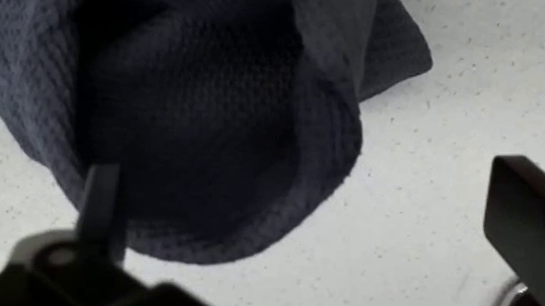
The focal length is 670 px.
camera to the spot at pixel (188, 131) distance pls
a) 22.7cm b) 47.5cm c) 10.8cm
a
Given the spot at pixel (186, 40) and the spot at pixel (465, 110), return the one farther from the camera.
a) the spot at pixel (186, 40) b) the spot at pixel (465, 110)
b
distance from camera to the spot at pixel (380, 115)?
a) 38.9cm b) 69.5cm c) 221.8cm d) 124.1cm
a
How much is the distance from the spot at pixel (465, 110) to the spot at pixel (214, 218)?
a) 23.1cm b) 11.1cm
a
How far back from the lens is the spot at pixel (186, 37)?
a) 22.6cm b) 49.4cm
a
